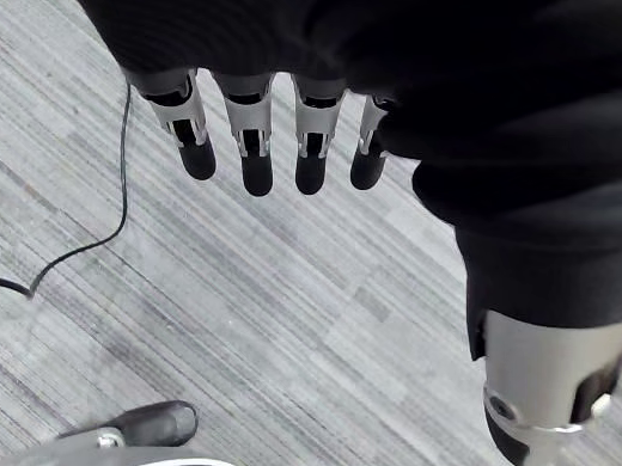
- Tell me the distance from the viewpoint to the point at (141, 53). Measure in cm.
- 8.0 cm.
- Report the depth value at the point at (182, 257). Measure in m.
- 0.591 m.
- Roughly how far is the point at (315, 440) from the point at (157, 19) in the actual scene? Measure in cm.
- 60.1 cm.
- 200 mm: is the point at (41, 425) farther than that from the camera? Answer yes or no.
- Yes.
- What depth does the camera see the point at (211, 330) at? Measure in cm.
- 56.9 cm.
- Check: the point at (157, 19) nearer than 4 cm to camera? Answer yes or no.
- No.
